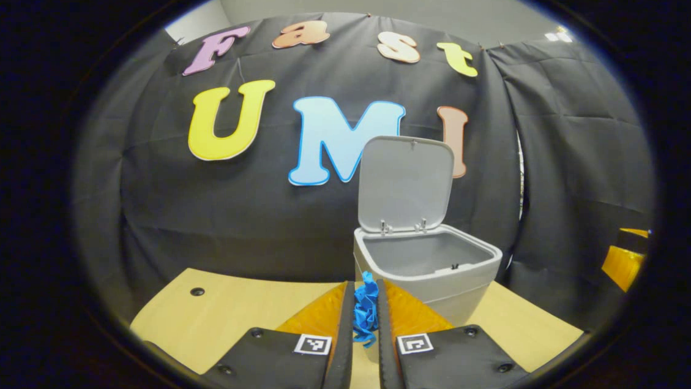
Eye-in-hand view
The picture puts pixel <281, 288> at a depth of five hundred seventy-five millimetres.
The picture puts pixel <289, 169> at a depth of six hundred twenty-four millimetres.
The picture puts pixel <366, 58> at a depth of six hundred forty-two millimetres.
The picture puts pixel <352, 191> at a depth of six hundred fifty-six millimetres.
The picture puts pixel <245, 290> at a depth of five hundred thirty-two millimetres.
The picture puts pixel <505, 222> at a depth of seven hundred twenty-nine millimetres.
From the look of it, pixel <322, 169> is six hundred twenty-seven millimetres from the camera.
